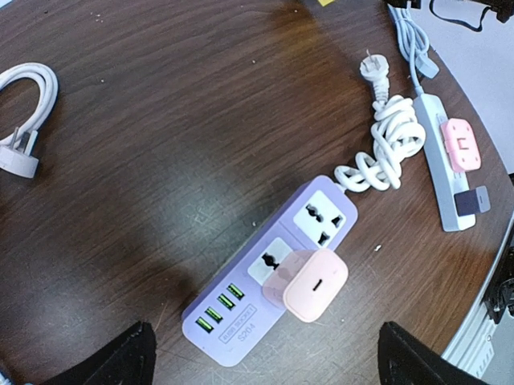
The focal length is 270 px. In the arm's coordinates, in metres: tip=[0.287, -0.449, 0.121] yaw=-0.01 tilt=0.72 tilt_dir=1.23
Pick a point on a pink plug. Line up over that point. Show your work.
Pink plug: pixel (461, 144)
Spot straight below the gripper: (232, 308)
Gap right in the picture: about 0.258 m
Gap up in the picture: about 0.159 m
Picture right, in the arm's axes = (cos(yaw), sin(yaw)) = (cos(-0.01), sin(-0.01)) = (1.000, -0.010)
Picture up, in the arm's axes = (-sin(yaw), cos(yaw)) = (0.010, 1.000)
Move = gap right * picture right + gap up * picture up = 0.258 * (1.000, -0.010) + 0.159 * (0.010, 1.000) = (0.260, 0.156) m
New position = tip + move = (0.287, -0.449) + (0.260, 0.156) = (0.547, -0.293) m
Length of the move = sqrt(0.260^2 + 0.156^2) = 0.303 m
Lined up already (within 0.02 m)? 0.303 >= 0.02, so no
